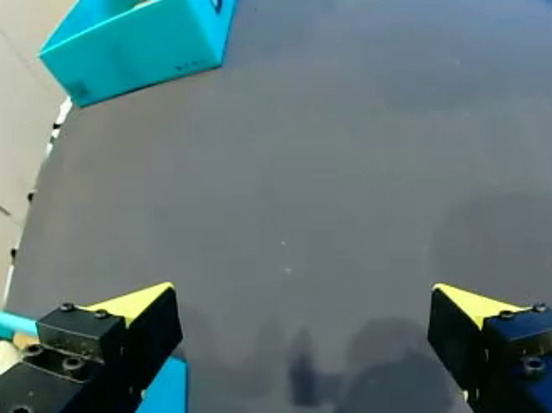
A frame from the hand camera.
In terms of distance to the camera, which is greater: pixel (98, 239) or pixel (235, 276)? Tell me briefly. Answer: It would be pixel (98, 239).
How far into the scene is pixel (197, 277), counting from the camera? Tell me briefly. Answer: That's 35.1 centimeters.
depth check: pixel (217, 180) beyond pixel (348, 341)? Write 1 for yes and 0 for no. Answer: 1
